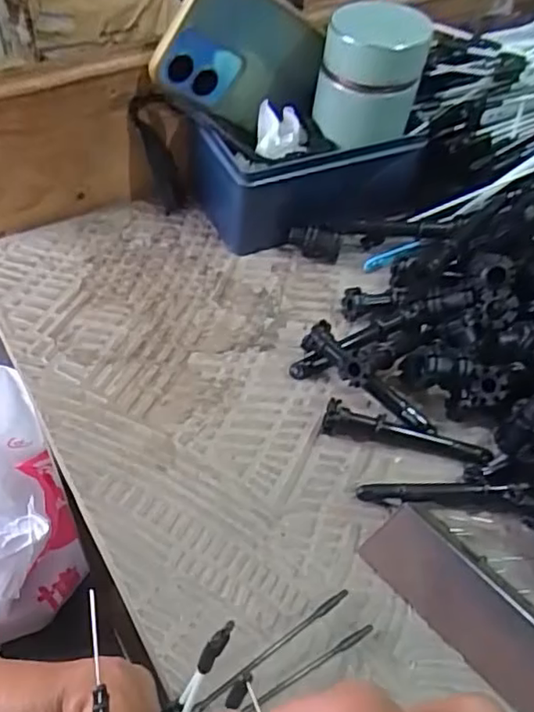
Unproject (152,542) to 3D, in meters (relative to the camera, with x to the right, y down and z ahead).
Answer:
(-0.060, 0.098, 0.305)

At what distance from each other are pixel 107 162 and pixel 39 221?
6.6 centimetres

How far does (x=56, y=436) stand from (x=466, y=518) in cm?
23.3

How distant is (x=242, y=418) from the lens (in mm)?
372

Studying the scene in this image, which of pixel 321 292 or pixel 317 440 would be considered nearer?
pixel 317 440

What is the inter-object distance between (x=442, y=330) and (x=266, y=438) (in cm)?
13.3

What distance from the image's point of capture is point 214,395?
381mm

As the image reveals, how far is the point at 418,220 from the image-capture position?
0.498 metres

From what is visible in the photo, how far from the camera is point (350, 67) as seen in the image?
46.2 cm

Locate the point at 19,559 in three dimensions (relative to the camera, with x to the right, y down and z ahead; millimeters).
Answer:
(-246, 201, 560)

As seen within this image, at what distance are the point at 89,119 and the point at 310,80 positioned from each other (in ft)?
0.503

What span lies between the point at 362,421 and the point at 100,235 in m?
0.245

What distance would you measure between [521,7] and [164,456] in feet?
1.544

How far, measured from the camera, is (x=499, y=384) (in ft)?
1.205

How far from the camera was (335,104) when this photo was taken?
0.478 meters

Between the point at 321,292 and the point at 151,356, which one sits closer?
the point at 151,356

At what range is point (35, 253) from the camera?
45.7 centimetres

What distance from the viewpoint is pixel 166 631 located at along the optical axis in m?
0.274

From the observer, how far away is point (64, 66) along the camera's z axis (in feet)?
1.417

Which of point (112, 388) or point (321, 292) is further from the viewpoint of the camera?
point (321, 292)

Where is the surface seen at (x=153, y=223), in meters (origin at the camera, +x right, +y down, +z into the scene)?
(-0.090, -0.093, 0.496)
